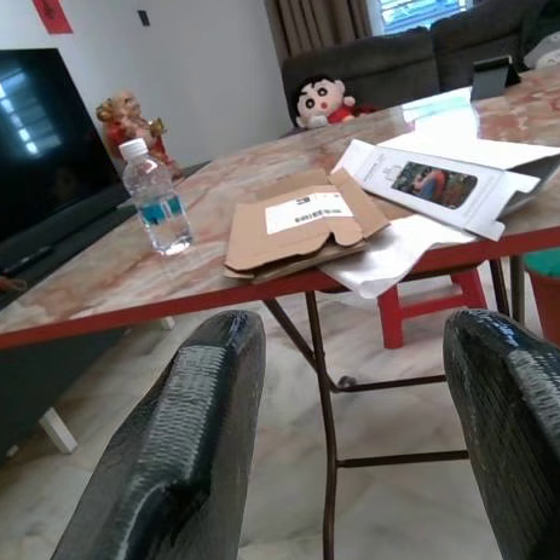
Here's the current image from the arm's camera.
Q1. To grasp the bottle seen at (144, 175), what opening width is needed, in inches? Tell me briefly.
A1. Around 1.9 inches across.

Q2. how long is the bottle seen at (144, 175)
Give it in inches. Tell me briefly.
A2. Probably 5.4 inches.

